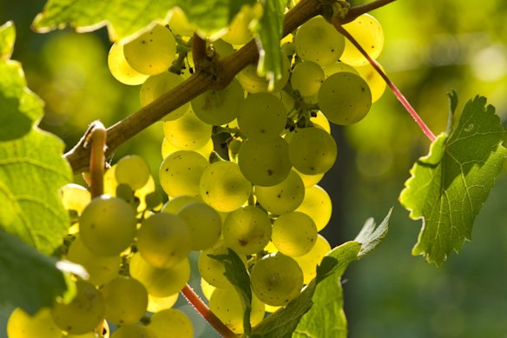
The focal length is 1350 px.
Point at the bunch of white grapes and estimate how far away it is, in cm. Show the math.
Pixel: (216, 185)
Opposite edges: (81, 336), (362, 16)
Apparent size = sqrt((362 - 81)^2 + (336 - 16)^2) = 426 px
Physical size ≈ 11.2 cm
Distance from the camera = focal length * physical size / apparent size = 1350 * 11.2 / 426 = 35.5 cm
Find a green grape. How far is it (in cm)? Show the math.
Pixel: (160, 276)
Opposite edges: (129, 269), (187, 281)
Apparent size = sqrt((187 - 129)^2 + (281 - 269)^2) = 59 px
Physical size ≈ 1.4 cm
Distance from the camera = focal length * physical size / apparent size = 1350 * 1.4 / 59 = 32.0 cm
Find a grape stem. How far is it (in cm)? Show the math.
Pixel: (387, 81)
Opposite edges: (334, 18), (435, 139)
Apparent size = sqrt((435 - 334)^2 + (139 - 18)^2) = 158 px
Physical size ≈ 4.3 cm
Distance from the camera = focal length * physical size / apparent size = 1350 * 4.3 / 158 = 36.7 cm
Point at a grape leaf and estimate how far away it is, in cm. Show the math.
Pixel: (323, 293)
Opposite edges: (285, 336), (389, 211)
Apparent size = sqrt((389 - 285)^2 + (336 - 211)^2) = 163 px
Physical size ≈ 4.2 cm
Distance from the camera = focal length * physical size / apparent size = 1350 * 4.2 / 163 = 34.8 cm
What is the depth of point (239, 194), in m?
0.36
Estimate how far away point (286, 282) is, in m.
0.35
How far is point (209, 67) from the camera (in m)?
0.34
